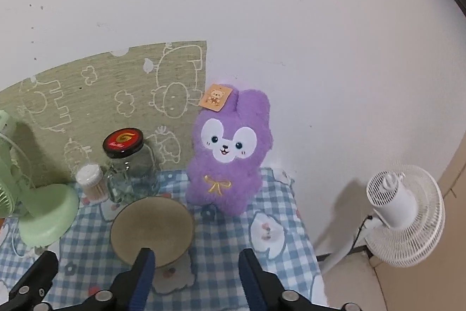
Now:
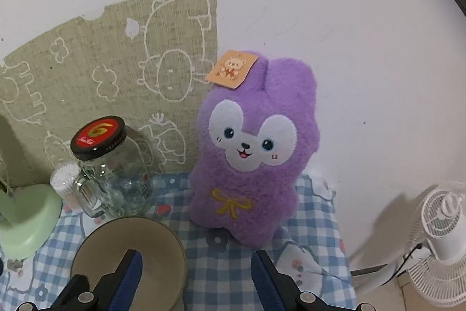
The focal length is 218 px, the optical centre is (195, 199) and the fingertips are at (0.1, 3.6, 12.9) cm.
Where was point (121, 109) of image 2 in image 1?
[135, 122]
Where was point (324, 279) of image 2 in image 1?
[285, 234]
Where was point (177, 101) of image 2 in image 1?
[176, 117]
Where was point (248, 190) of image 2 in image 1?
[227, 175]
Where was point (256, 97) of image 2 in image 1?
[231, 116]
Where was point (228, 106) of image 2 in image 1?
[213, 122]
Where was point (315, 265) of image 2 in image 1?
[279, 226]
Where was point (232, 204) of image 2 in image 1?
[218, 184]
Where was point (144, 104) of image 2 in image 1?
[152, 120]
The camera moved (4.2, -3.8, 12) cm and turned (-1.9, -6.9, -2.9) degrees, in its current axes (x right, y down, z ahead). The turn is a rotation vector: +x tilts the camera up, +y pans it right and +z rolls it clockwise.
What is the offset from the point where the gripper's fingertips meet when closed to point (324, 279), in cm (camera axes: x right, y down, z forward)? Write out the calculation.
In image 1: (285, 234)
Lens distortion: too large to triangulate
Estimated depth: about 22.0 cm
Right of the camera: about 15.7 cm
Down from the camera: about 9.9 cm
From the fingertips = (right, down, depth) - fingertips = (15.7, 9.9, 22.0) - (0.1, 3.6, 12.9) = (15.6, 6.3, 9.1) cm
Between the fingers? no
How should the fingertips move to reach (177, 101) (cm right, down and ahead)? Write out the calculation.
In image 1: (176, 117)
Lens distortion: small
Corrected for the turn = (176, 117) rotated by (1.9, 6.9, 2.9) degrees = (207, 109)
Parallax in x = 207 - 177 = 30 px
Pixels from centre = 207 - 195 = 12 px
Depth = (focal length * move right - pixels from centre * move ahead) / parallax = (218 * 4.2 - 12 * 12) / 30 = (915.6 - 144) / 30 = 771.6 / 30 = 25.7 cm
Right of the camera: about -2.4 cm
Down from the camera: about -12.4 cm
From the fingertips = (right, down, depth) - fingertips = (-2.4, -12.4, 25.7) - (0.1, 3.6, 12.9) = (-2.5, -16.0, 12.8) cm
Between the fingers? no
